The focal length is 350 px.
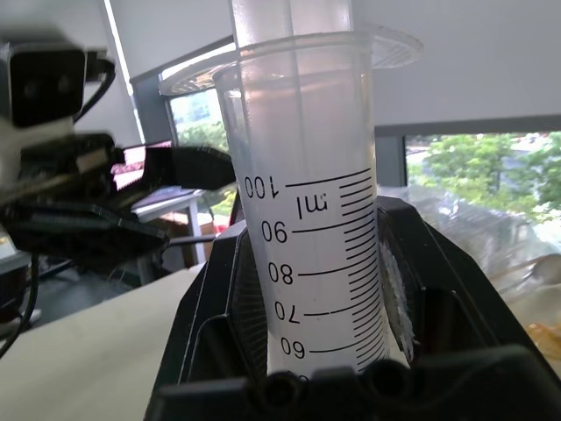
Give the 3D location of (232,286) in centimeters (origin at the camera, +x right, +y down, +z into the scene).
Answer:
(-0.9, 1.6, 7.0)

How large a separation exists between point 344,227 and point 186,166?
138mm

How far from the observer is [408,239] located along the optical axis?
2.80 inches

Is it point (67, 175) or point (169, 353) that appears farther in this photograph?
point (67, 175)

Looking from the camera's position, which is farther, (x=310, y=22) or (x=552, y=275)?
(x=552, y=275)

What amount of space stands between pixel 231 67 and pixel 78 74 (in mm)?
138

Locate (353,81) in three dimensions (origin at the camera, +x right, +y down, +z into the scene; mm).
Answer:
(16, -27, 71)

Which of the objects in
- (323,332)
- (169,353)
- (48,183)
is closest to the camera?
(169,353)

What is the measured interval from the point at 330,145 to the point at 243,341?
0.140 ft

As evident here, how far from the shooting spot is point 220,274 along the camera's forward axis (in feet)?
0.241

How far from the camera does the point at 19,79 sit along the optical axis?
0.146 m

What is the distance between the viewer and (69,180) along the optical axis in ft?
0.541

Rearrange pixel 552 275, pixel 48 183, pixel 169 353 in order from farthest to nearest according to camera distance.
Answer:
pixel 552 275 > pixel 48 183 > pixel 169 353

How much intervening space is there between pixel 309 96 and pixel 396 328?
0.054 meters

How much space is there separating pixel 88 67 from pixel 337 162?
0.565ft

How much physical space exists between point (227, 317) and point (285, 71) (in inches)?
1.92

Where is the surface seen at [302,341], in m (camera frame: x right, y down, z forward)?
(0.007, 0.032, 0.084)

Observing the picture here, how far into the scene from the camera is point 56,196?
157 mm

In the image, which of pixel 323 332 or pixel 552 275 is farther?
pixel 552 275

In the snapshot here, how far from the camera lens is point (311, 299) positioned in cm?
7.9

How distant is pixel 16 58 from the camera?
0.467ft

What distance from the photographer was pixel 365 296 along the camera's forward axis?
81 mm

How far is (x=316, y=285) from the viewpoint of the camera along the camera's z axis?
7.8 cm
